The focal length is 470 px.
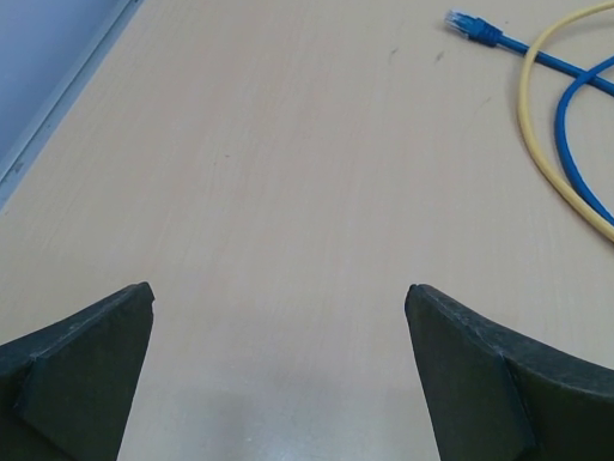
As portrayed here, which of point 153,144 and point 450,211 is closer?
point 450,211

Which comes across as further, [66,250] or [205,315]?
[66,250]

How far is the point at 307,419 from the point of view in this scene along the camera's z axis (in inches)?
8.02

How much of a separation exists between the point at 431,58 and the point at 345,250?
0.174 m

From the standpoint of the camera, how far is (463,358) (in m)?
0.103

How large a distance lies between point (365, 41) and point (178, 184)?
18.0 centimetres

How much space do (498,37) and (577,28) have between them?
0.225ft

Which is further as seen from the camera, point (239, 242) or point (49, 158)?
point (49, 158)

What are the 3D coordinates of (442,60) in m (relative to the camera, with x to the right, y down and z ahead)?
(0.096, -0.121, 0.337)

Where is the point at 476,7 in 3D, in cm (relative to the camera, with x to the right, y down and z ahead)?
(13.3, -17.5, 37.2)

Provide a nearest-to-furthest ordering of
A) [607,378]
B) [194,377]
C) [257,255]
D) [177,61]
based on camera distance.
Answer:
[607,378] < [194,377] < [257,255] < [177,61]

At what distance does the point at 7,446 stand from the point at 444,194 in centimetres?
24.0

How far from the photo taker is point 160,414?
0.207 meters

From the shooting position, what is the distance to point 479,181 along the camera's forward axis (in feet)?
0.902

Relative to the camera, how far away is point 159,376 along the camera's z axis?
0.216 meters

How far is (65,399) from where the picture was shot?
0.308ft

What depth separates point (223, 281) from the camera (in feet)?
0.797

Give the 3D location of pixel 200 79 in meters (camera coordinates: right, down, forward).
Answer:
(-0.076, -0.107, 0.333)

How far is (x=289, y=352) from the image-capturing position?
22.1 centimetres

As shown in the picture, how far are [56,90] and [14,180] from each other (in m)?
0.095

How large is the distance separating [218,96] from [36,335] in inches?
9.90

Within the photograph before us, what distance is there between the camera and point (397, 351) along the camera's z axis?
0.220m

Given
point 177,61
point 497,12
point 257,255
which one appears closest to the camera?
point 257,255
